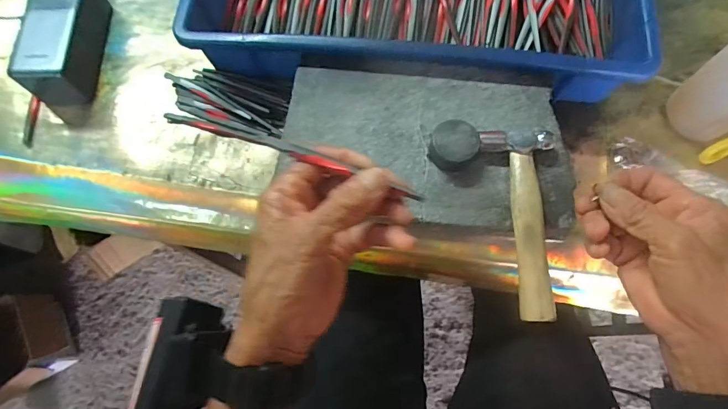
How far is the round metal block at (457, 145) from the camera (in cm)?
34.7
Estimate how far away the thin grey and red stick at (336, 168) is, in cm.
24.4
